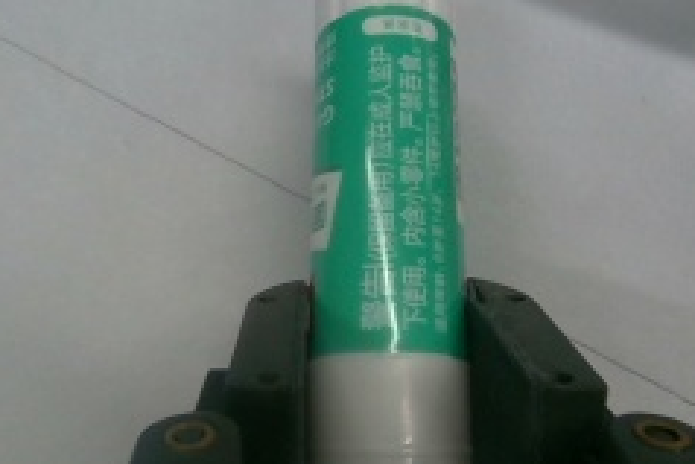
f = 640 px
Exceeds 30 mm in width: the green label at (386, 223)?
no
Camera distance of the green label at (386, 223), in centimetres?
8.0 cm
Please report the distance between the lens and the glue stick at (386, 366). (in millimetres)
77 mm
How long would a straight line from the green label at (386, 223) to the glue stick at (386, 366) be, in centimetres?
1.8 cm
